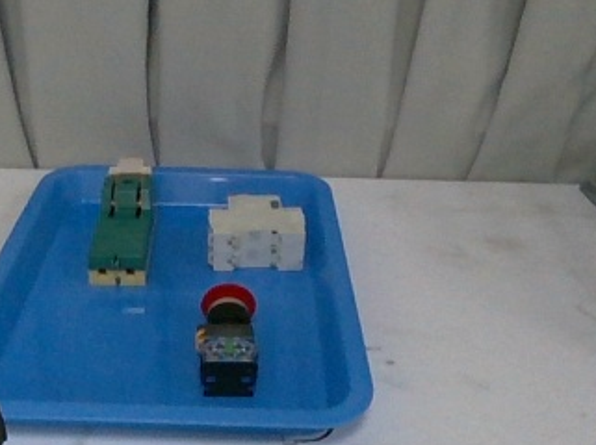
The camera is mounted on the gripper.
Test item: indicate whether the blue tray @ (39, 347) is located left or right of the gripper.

Left, that's it.

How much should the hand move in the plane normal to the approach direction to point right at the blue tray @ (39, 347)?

Move the gripper 133 millimetres to the left and 247 millimetres down.

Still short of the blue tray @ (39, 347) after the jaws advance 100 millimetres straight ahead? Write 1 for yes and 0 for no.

1

